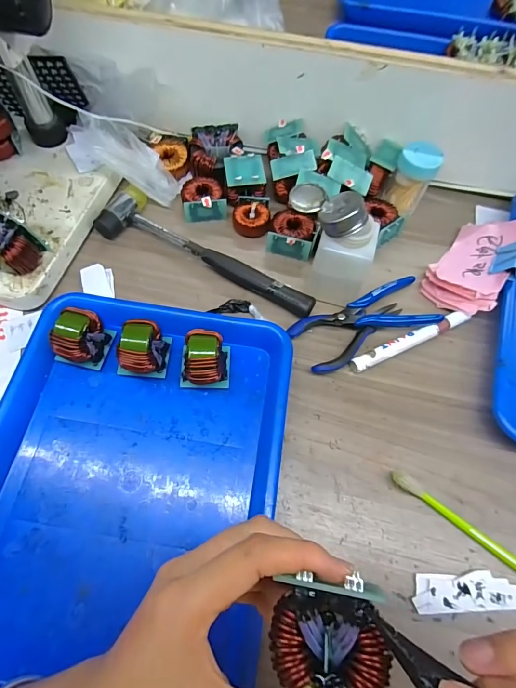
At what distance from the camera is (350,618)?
0.474ft

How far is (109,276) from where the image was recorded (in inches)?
16.23

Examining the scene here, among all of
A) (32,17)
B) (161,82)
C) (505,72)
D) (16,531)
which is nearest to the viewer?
(16,531)

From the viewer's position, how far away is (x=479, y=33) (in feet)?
2.011

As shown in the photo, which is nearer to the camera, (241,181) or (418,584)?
(418,584)

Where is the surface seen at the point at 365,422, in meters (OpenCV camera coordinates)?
(0.102, 0.075, 0.358)

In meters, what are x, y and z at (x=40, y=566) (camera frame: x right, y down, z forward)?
(-0.175, 0.179, 0.286)

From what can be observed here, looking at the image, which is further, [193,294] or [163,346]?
[193,294]

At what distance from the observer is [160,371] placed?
359 millimetres

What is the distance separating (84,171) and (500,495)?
1.821ft

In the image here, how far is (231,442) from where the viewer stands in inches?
13.35

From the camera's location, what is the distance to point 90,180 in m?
0.443

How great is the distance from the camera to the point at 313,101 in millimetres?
454

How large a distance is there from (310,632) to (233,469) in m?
0.185

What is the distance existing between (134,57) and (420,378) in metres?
0.483

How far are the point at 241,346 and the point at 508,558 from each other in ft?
0.948

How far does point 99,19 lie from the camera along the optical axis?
0.417m

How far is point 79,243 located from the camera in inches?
16.61

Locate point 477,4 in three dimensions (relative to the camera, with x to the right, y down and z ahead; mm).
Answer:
(439, -681, 793)

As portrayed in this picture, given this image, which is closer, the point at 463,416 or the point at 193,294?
the point at 463,416

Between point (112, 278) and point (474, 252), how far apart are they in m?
0.413

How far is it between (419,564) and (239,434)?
0.596ft

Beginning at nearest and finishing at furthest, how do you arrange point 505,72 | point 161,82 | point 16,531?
point 16,531
point 505,72
point 161,82
